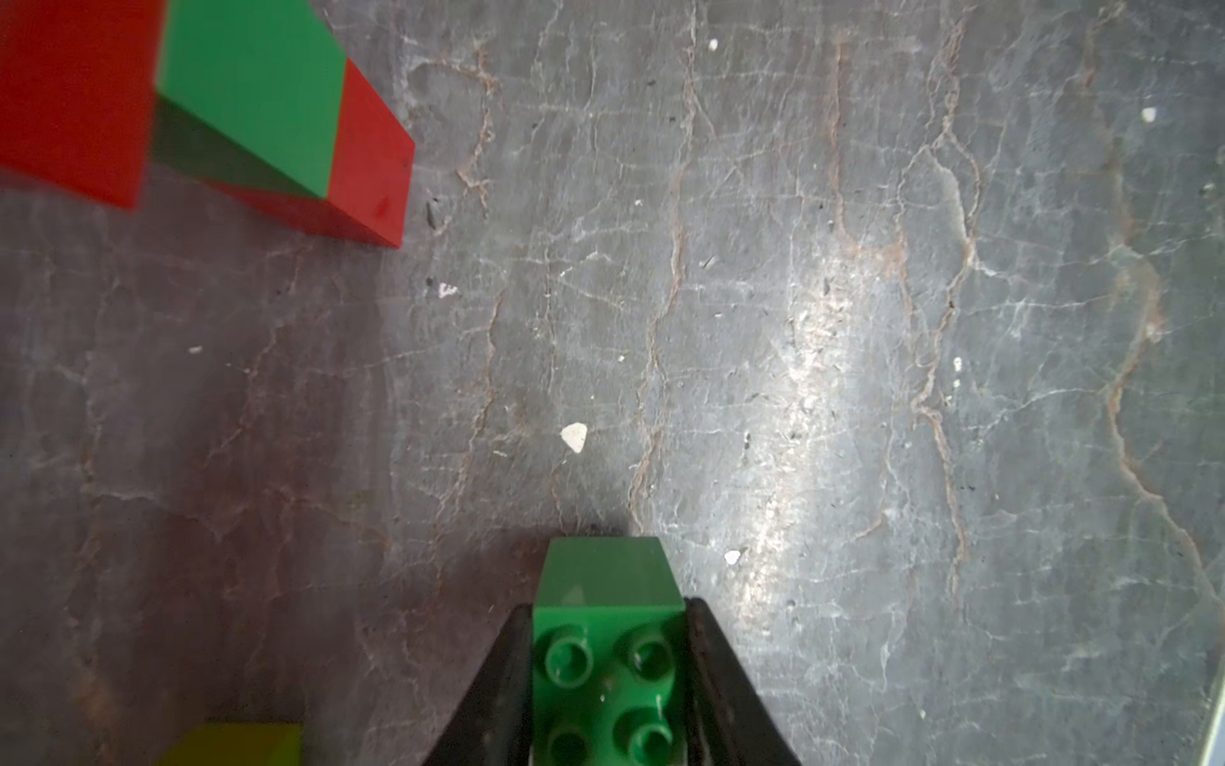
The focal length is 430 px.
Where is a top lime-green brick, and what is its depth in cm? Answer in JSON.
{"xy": [640, 576], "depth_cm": 10.1}
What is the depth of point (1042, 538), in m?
0.144
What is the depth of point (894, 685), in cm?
14.3
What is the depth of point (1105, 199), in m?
0.144
